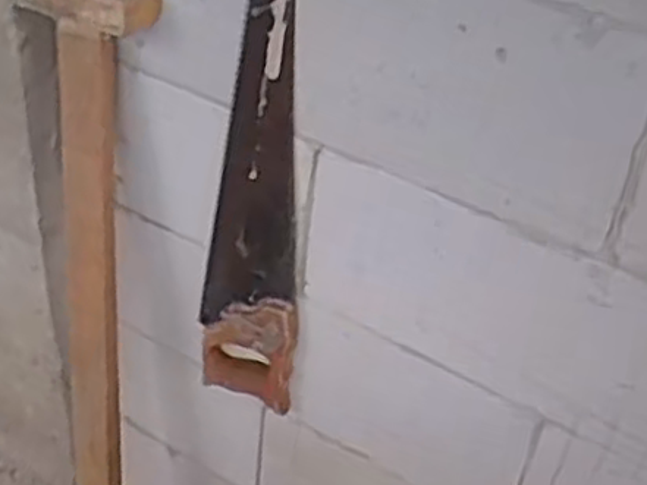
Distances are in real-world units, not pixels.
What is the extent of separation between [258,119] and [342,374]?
301 mm

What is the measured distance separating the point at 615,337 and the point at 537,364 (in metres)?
0.09

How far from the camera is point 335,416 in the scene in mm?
1086

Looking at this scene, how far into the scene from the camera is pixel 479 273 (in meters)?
0.86

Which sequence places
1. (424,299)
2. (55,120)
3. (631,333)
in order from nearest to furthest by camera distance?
(631,333)
(424,299)
(55,120)

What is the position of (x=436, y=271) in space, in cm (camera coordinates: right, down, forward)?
(10.4, 2.7, 89.3)

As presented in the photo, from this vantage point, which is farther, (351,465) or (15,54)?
(351,465)

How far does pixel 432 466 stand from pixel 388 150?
38.6 cm

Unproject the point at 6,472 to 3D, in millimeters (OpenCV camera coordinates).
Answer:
(-509, 370, 1512)

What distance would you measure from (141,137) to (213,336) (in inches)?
9.84

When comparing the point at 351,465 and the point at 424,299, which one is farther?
the point at 351,465

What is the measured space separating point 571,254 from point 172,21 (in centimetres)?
42.6

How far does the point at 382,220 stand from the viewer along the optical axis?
2.924 ft

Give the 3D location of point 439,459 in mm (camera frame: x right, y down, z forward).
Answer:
(122, 230, 1034)

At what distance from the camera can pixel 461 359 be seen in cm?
93.5

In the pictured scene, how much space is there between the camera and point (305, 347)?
1.04 meters

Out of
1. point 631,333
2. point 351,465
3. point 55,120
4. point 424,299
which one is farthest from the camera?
point 351,465

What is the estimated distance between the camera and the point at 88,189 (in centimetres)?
99.3

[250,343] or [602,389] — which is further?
[250,343]

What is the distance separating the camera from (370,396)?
103.0cm

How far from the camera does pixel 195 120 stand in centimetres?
95.5

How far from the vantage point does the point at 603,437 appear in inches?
35.52

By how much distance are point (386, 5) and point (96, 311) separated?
52.2 centimetres
